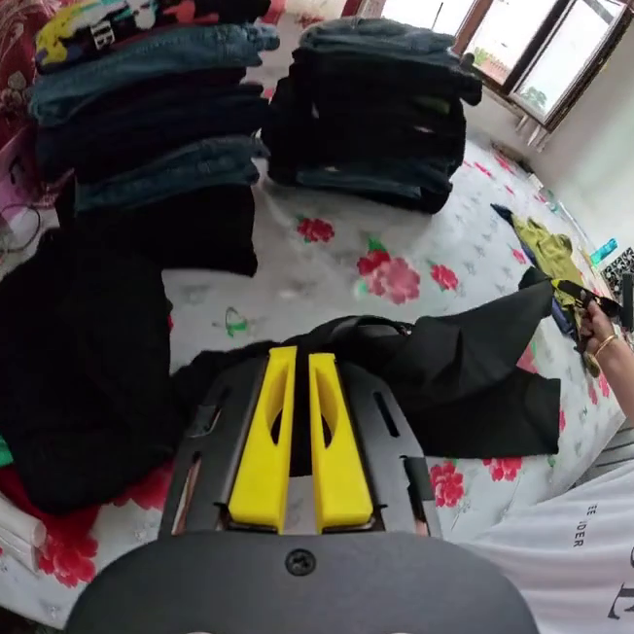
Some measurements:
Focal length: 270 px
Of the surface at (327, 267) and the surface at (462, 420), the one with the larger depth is the surface at (327, 267).
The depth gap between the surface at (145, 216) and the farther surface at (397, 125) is 9.6 centimetres.
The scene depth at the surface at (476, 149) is 145.3 centimetres.
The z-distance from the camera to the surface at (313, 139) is 50.1 centimetres.
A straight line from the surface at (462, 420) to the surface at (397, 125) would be 60.1 centimetres long.
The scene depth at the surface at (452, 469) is 40.5 centimetres.
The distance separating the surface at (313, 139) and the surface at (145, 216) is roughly 35.5 centimetres.
